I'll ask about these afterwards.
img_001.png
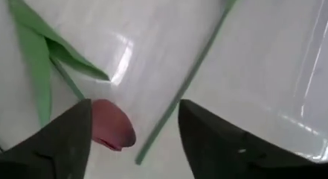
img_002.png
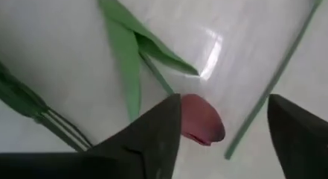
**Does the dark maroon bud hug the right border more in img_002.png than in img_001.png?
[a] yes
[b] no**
[a]

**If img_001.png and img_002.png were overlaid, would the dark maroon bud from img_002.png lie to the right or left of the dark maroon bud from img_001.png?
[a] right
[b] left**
[a]

